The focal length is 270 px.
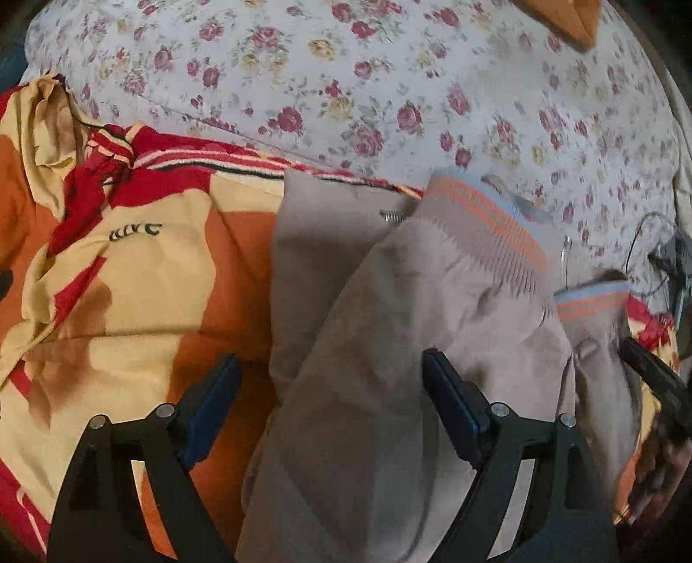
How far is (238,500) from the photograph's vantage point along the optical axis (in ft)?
0.30

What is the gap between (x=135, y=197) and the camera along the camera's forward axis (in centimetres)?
18.0

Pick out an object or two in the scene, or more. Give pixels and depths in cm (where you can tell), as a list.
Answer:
- orange folded cloth (575, 21)
- grey-beige garment (389, 328): 11.3 cm

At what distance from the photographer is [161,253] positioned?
0.15 m

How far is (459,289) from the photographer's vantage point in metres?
0.13

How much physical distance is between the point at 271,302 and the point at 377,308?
0.05 m

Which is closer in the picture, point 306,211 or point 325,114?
point 306,211

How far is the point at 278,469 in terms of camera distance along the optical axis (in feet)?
0.27

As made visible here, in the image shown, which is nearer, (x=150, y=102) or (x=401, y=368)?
(x=401, y=368)

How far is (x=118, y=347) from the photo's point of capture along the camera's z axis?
10.2 centimetres

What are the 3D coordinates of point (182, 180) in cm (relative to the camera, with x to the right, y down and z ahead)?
(-13.1, -9.0, 19.3)

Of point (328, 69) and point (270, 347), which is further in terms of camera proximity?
point (328, 69)

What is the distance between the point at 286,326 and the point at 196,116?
0.22 m

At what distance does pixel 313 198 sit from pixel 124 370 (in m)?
0.16

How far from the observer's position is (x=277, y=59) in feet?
0.57

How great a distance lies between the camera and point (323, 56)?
174mm

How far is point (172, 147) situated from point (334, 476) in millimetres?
292

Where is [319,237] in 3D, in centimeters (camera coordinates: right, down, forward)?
(-0.8, -2.7, 15.6)
